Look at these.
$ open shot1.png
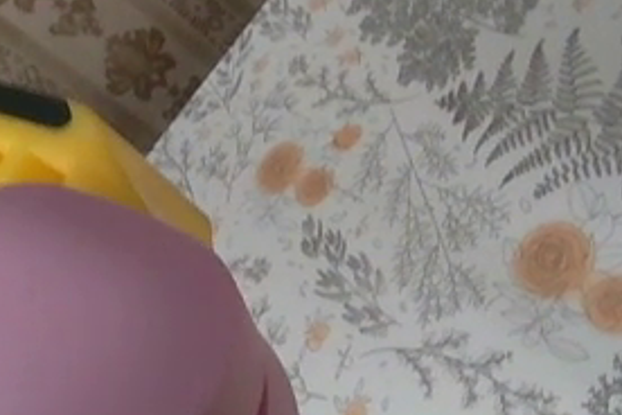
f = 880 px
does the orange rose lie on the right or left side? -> right
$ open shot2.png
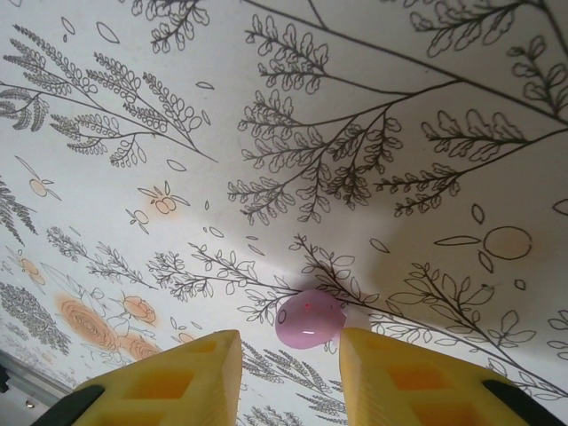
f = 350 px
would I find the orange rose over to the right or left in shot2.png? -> left
